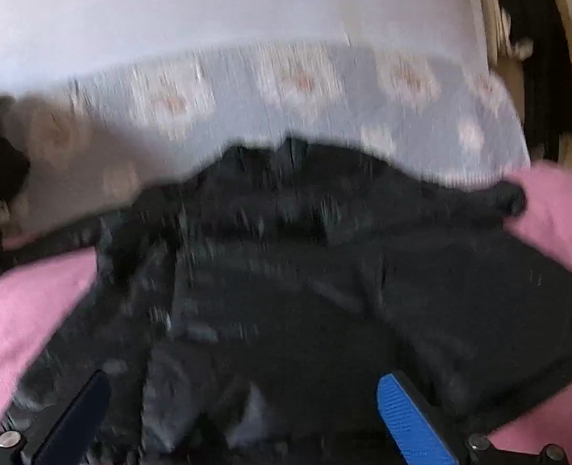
Depth comparison between pixel (x=206, y=256) and pixel (x=51, y=66): which is farther?
(1) pixel (x=51, y=66) (2) pixel (x=206, y=256)
(1) pixel (x=51, y=66)
How far off is pixel (x=286, y=29) from whoever took this picture?
(1) 46 cm (2) 73 cm
(2) 73 cm
Please determine how far apart pixel (x=75, y=69) and pixel (x=206, y=256) are.
(1) 52 cm (2) 74 cm
(2) 74 cm
